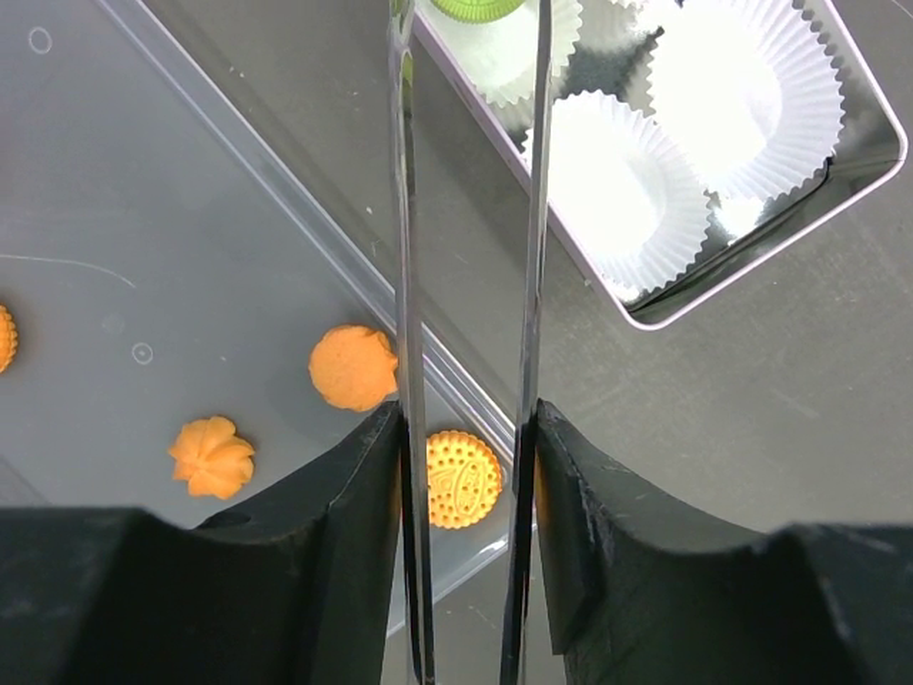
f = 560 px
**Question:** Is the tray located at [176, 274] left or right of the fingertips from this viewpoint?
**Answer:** left

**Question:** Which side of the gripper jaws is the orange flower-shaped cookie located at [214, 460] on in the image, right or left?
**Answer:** left

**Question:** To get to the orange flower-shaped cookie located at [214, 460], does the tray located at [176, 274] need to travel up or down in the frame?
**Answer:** down

